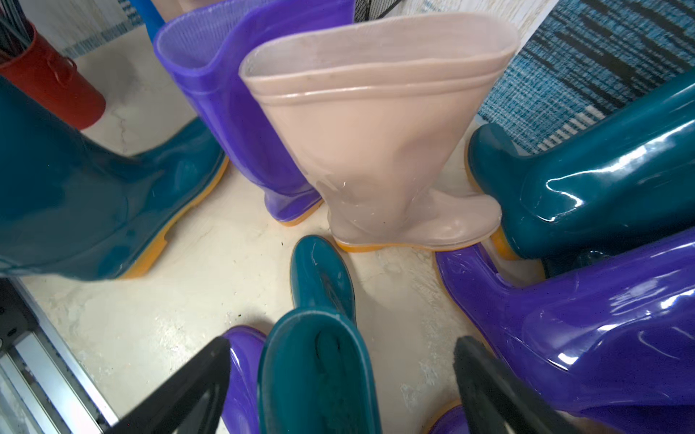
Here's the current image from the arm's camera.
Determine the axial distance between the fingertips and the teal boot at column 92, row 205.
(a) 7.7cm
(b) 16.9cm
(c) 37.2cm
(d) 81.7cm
(b)
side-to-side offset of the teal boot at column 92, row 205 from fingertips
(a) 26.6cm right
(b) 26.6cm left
(b)
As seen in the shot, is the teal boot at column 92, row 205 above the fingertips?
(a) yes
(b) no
(a)
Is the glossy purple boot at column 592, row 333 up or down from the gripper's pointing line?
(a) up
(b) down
(b)
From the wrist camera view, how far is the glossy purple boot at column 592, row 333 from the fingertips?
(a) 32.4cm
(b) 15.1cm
(a)
